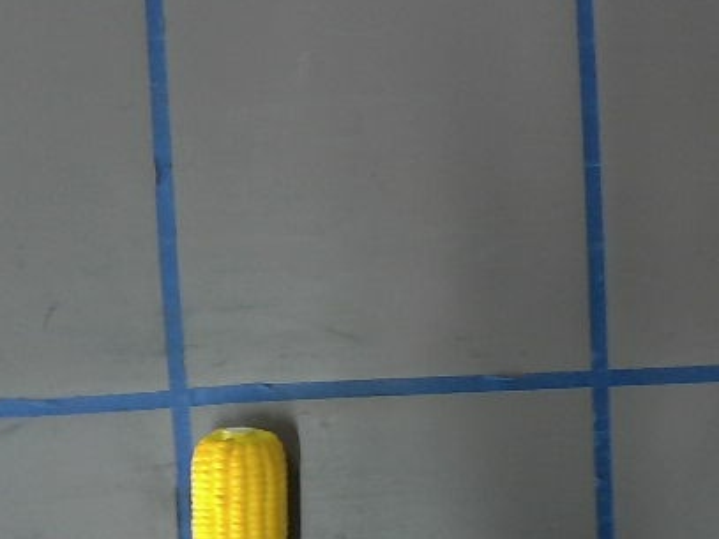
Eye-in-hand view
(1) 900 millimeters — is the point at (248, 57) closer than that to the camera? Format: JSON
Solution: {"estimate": true}
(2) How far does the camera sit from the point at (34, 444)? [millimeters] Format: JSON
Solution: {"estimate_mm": 477}
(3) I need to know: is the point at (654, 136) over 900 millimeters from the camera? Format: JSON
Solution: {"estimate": false}
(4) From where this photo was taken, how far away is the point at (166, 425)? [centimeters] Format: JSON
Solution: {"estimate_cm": 47}
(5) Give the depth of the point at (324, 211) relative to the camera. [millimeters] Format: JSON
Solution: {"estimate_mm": 465}
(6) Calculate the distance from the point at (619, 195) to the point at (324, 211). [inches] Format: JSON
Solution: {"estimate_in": 7}
